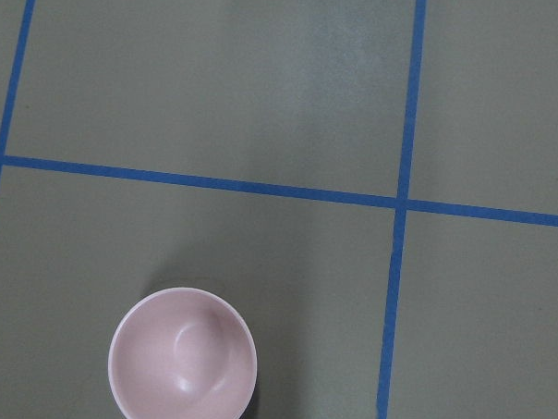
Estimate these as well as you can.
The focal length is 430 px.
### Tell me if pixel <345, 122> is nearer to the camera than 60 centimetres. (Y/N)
Y.

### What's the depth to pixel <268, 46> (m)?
0.417

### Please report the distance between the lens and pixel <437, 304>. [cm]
37.6

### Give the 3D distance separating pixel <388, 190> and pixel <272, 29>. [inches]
7.6

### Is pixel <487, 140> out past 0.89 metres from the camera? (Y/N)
N.

